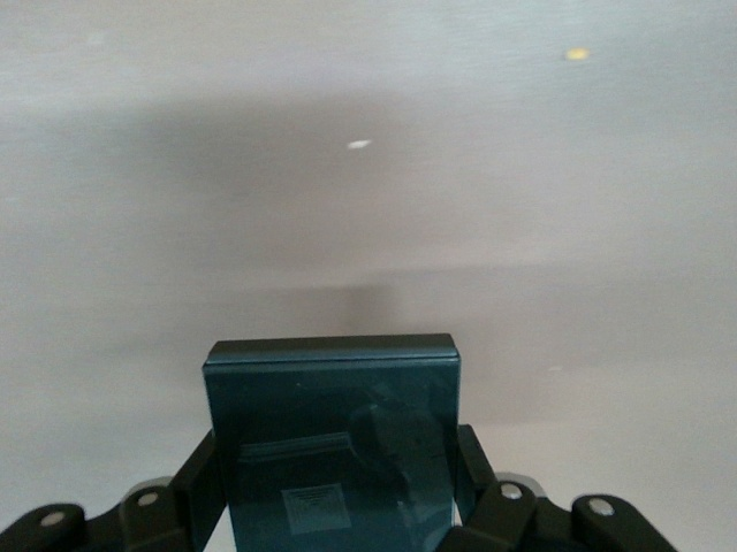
How far does the spot at pixel (157, 283) lie from the point of view of this shot (millimetres)? A rough figure will do. ~189 mm
depth of the spot at pixel (669, 32)
[millimetres] A rough figure will do. ~153 mm
At what distance from the camera does the spot at pixel (525, 143) appear (millimetres)? A rough figure will do. ~167 mm
Answer this for the image: the spot at pixel (111, 446) closer to the camera than the spot at pixel (12, 205)? no
is the camera less than 260 mm away from the spot at pixel (526, 140) yes
camera to the spot at pixel (86, 74) distance pls
[millimetres] A rough figure will do. ~157 mm
